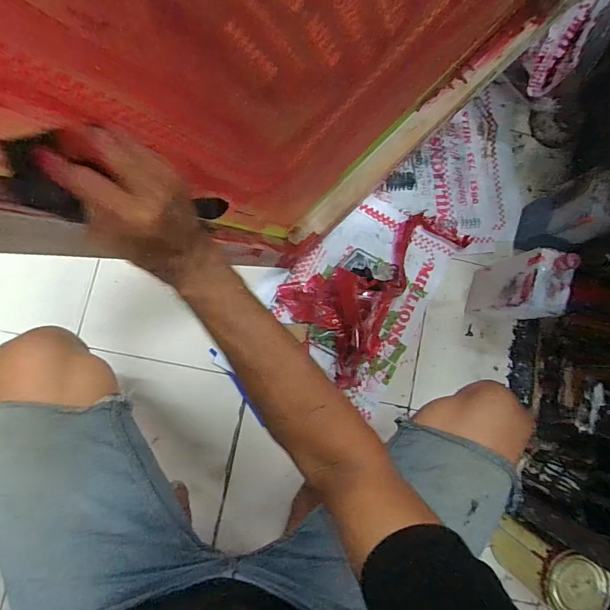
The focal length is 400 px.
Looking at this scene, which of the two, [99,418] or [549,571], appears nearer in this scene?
[99,418]

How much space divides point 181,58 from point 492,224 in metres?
0.670

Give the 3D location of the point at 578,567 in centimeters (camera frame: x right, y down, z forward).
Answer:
(40.2, 38.6, 57.4)

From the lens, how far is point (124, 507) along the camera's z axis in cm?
43.9

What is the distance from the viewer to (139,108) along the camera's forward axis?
30.6cm

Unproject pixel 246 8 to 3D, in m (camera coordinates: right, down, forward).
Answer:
(-0.042, -0.214, 0.289)

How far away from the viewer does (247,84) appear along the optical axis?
34.9 centimetres

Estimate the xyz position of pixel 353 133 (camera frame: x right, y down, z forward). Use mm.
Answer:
(68, -235, 541)

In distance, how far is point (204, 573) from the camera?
43.7cm

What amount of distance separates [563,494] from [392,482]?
1.563 ft

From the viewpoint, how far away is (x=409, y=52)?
0.456 meters

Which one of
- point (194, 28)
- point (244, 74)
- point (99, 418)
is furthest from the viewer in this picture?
point (99, 418)

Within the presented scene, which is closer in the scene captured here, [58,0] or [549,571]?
[58,0]

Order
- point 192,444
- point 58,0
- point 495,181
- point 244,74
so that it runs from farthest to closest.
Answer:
1. point 495,181
2. point 192,444
3. point 244,74
4. point 58,0

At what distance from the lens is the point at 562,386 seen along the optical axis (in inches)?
26.51

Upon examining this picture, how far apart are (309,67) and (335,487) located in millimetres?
382

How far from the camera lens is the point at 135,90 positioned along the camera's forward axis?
0.292 m

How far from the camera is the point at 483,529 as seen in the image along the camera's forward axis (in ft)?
1.434

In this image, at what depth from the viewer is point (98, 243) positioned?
0.318 meters

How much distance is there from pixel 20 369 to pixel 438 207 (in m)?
0.709

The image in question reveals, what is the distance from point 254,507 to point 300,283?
0.432 meters

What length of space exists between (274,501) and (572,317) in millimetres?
634

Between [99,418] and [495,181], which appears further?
[495,181]
